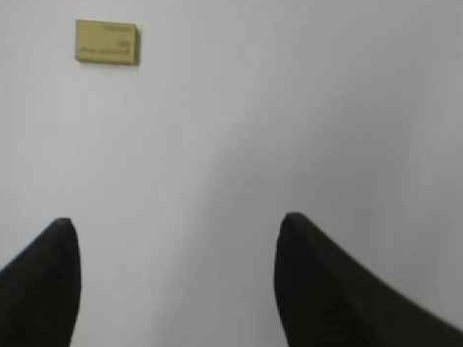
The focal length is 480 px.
### how wide would u say the small yellow rectangular eraser is
Roughly is fine.
I'd put it at 2 centimeters.

### Let me know the depth of the small yellow rectangular eraser. Roughly is fine.
25 centimeters from the camera.

### The small yellow rectangular eraser — real length? Roughly is fine.
I'd say 3 centimeters.

